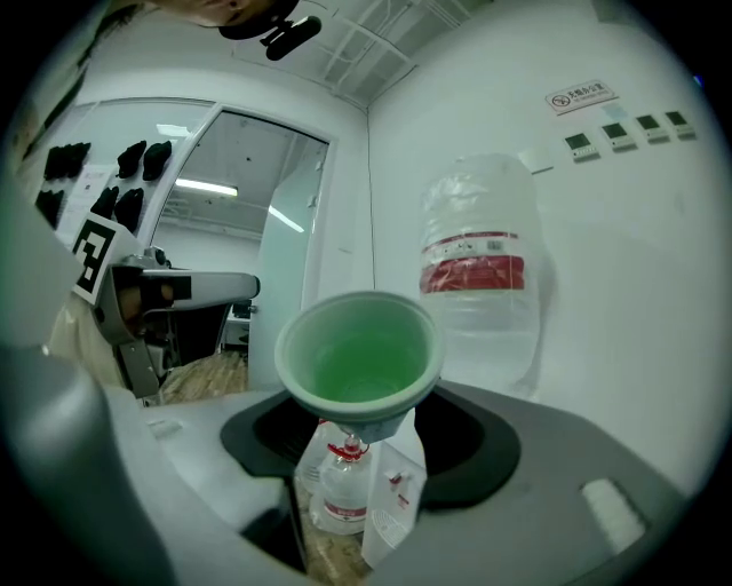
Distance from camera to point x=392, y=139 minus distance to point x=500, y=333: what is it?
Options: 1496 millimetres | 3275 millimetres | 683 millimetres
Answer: 683 millimetres
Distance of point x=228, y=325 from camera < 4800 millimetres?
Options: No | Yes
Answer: Yes
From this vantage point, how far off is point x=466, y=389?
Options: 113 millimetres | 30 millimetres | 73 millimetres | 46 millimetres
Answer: 73 millimetres
